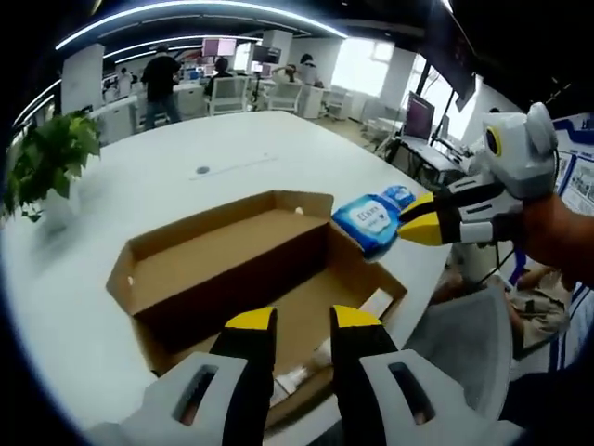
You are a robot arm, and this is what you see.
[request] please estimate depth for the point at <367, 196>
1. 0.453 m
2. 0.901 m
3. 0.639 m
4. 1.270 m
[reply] 1
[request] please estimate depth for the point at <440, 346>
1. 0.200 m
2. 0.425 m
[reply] 1
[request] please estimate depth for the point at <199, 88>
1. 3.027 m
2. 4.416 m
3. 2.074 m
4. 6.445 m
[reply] 3
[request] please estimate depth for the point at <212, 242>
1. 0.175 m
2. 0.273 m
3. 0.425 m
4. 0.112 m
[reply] 2
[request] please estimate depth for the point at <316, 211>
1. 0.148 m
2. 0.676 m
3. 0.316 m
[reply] 3
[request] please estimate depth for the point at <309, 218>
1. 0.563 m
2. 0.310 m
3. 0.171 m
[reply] 2
